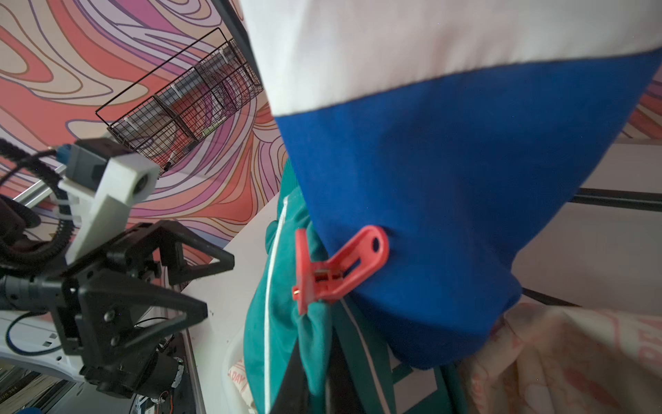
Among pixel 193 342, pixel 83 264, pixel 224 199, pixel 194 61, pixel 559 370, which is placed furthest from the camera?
pixel 224 199

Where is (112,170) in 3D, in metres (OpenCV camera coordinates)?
(-0.155, -0.025, 0.173)

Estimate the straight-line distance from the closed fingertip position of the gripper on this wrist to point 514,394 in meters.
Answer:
0.17

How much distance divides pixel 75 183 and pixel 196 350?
0.44 metres

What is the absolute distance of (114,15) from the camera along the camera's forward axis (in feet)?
1.69

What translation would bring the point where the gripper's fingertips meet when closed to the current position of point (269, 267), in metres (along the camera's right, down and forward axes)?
(-0.022, -0.026, 0.004)

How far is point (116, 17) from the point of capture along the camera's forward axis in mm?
518

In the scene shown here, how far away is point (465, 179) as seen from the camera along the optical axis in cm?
6.6

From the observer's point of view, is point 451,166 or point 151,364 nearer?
point 451,166

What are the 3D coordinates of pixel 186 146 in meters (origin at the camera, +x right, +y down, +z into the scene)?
(-0.370, -0.157, 0.644)

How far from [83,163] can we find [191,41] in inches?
23.20

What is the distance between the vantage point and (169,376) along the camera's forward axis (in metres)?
0.44

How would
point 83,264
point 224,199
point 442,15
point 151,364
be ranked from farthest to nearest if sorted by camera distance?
point 224,199 → point 151,364 → point 83,264 → point 442,15

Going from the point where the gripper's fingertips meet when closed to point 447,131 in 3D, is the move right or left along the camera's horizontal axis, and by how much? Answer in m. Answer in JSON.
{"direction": "right", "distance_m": 0.030}

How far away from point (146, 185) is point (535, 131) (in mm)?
244

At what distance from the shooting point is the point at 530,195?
3.12 inches

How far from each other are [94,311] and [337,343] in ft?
0.65

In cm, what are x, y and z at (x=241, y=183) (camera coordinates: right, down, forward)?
(-26.1, -7.4, 77.1)

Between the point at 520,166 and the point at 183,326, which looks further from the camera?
the point at 183,326

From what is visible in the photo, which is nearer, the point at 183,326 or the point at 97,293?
the point at 97,293

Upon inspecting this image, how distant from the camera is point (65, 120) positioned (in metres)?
0.51

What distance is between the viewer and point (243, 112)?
0.72 m

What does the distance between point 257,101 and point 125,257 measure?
2.130 ft

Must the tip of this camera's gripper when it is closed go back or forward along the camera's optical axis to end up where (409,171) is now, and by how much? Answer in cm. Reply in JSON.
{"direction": "back", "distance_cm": 3.6}

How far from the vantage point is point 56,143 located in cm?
50.9

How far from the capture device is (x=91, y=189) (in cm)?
17.8

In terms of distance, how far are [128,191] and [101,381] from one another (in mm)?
384
